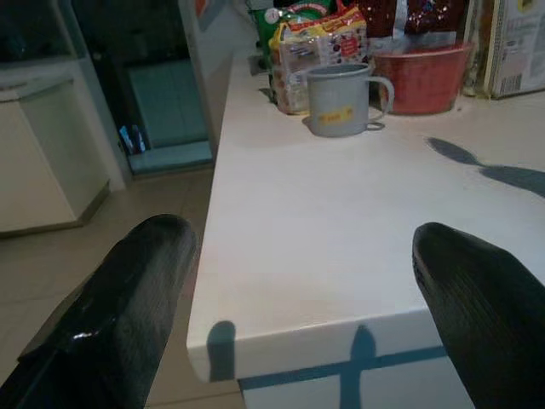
the spot at (500, 187) z distance from camera - 28.8 centimetres
nearer the camera, the spot at (451, 102) or the spot at (152, 244) - the spot at (152, 244)
the spot at (454, 274) observed depth - 7.8 centimetres
sensor-to-spot at (511, 354) distance - 6.1 centimetres
depth of the spot at (494, 321) - 6.5 centimetres
depth reading for the spot at (226, 217) - 30.2 centimetres
direct distance the spot at (152, 244)–the spot at (511, 354) - 7.4 centimetres
